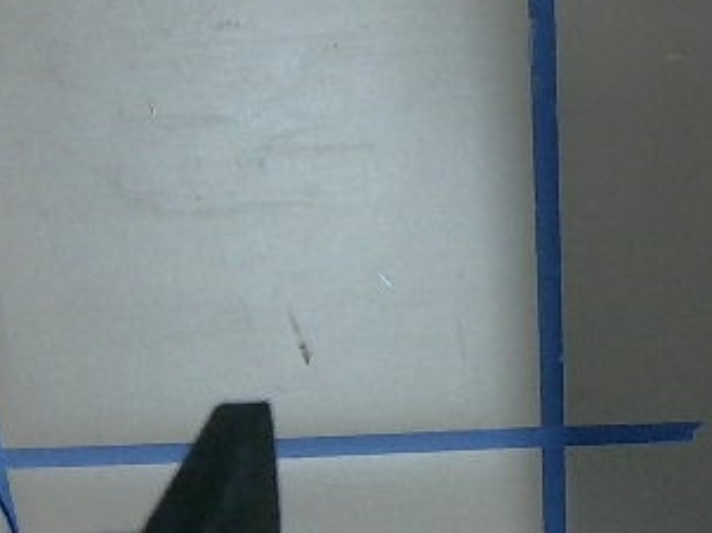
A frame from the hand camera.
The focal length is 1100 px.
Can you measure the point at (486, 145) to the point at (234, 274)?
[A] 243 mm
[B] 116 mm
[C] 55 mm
[B]
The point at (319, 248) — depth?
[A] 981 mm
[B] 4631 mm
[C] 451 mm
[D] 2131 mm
[C]
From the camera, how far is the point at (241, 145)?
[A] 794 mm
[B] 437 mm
[B]
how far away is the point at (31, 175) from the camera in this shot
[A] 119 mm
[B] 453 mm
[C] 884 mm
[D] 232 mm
[B]
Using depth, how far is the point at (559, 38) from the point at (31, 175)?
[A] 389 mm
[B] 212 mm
[B]
